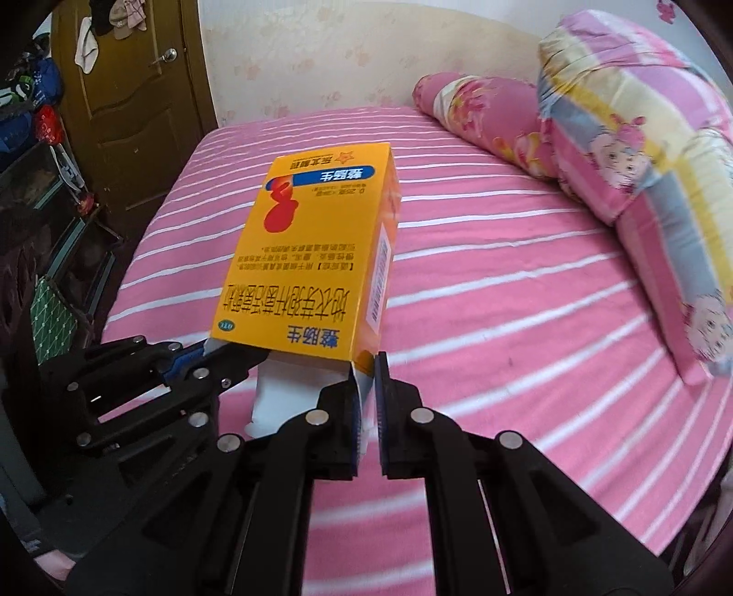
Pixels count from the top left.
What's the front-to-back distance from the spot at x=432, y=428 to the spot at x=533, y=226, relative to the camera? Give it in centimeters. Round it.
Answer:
33 centimeters.
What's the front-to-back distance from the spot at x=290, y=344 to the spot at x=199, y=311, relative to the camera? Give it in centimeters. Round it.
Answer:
19 centimeters.
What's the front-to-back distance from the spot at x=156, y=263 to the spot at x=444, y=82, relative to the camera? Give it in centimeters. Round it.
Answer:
32 centimeters.
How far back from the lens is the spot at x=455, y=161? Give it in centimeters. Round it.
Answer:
55 centimeters.
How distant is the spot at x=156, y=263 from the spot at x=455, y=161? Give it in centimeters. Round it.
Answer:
61 centimeters.
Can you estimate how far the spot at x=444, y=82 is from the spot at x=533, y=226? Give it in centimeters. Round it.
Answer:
60 centimeters.
